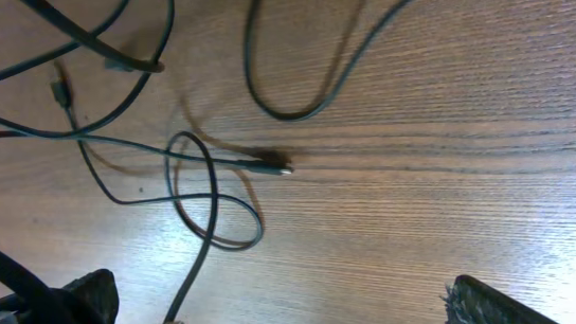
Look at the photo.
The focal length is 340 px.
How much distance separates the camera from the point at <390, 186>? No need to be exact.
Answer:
208 millimetres
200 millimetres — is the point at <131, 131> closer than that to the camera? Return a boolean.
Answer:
false
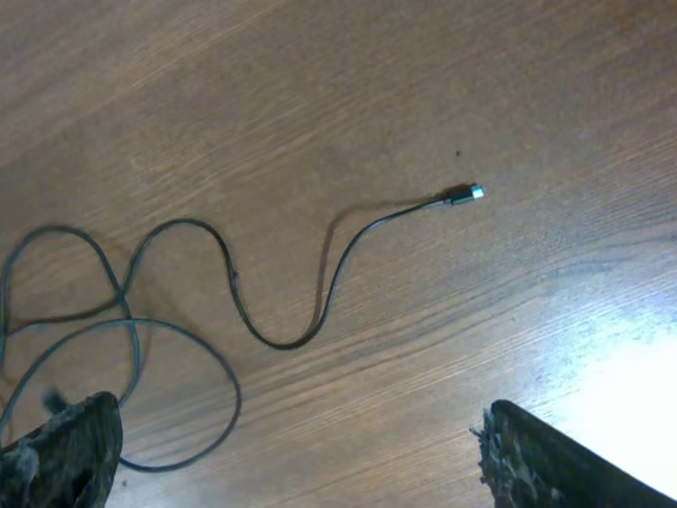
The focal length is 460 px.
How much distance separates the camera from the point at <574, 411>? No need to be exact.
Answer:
347 millimetres
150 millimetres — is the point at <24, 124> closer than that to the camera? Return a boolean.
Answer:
false
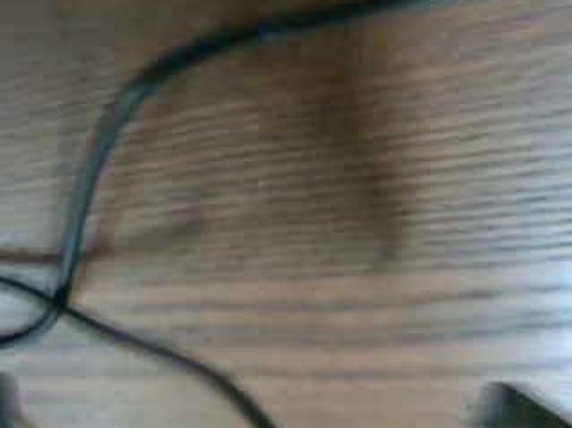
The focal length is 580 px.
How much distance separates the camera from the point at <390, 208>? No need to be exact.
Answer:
114 millimetres
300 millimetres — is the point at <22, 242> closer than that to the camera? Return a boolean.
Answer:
true
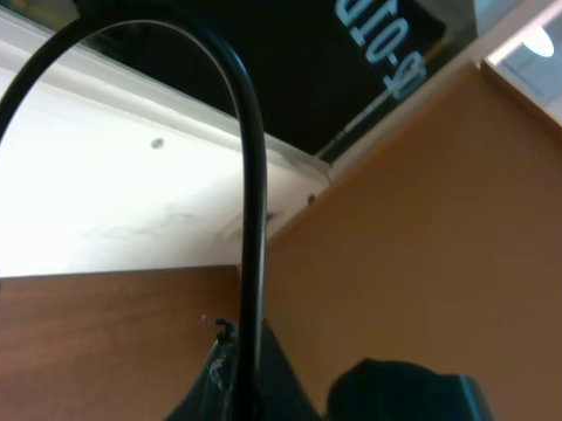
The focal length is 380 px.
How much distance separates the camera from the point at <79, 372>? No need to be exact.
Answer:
565 millimetres
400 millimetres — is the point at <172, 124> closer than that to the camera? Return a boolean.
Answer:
false
